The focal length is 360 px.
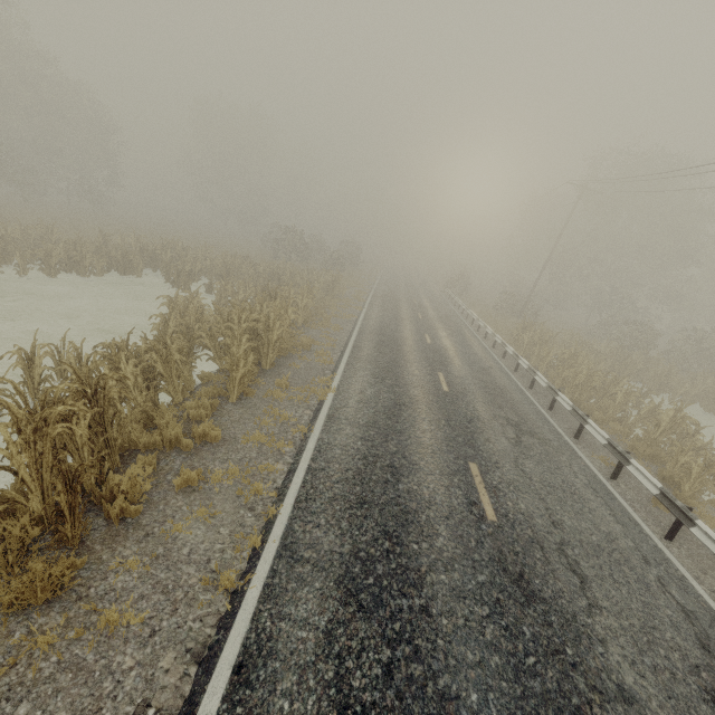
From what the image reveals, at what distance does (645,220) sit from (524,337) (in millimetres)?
24844

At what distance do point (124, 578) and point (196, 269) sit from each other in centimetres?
1911

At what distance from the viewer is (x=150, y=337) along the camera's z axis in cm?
1353

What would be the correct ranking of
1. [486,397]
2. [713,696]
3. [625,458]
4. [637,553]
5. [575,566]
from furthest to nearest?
[486,397]
[625,458]
[637,553]
[575,566]
[713,696]

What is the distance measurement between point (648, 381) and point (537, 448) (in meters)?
17.7

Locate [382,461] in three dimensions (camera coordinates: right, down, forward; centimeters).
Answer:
(53, 220, 753)

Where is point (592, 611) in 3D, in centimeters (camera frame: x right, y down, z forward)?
(340, 367, 516)

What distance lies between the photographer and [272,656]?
12.7ft

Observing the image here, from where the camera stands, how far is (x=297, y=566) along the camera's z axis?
4910 mm

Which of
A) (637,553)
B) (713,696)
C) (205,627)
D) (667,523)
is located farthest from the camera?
(667,523)

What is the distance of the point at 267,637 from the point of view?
13.2 ft

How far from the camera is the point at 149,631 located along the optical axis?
3.99m

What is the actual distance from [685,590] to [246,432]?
8515 millimetres

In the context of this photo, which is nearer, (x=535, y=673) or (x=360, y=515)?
(x=535, y=673)

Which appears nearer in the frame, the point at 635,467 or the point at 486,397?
the point at 635,467

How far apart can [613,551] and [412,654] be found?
15.4 ft

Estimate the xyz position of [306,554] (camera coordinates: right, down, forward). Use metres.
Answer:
(-0.73, 2.82, 5.11)

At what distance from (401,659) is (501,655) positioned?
1.26 metres

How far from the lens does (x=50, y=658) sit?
3592 millimetres

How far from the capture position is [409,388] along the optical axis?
11.6 m

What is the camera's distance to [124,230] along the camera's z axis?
31938 mm

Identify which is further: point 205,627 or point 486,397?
point 486,397
